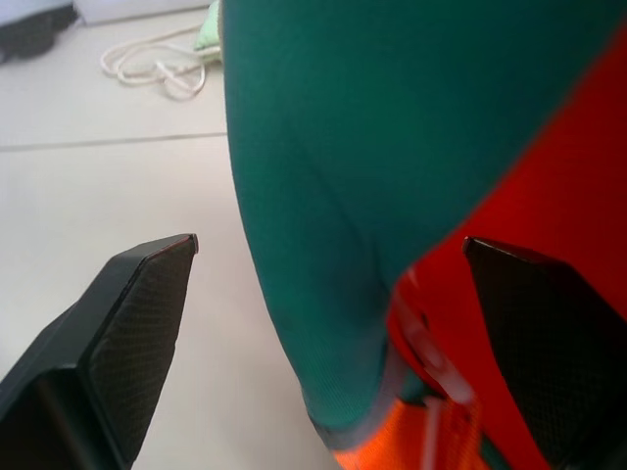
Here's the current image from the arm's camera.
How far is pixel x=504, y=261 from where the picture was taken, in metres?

roughly 0.086 m

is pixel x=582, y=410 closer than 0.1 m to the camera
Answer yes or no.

yes

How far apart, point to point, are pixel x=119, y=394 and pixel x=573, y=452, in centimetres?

roughly 7.6 cm

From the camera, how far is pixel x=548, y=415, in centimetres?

roughly 7.0 cm

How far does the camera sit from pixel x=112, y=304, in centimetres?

roughly 6.4 cm

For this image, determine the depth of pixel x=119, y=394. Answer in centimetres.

roughly 6.2 cm

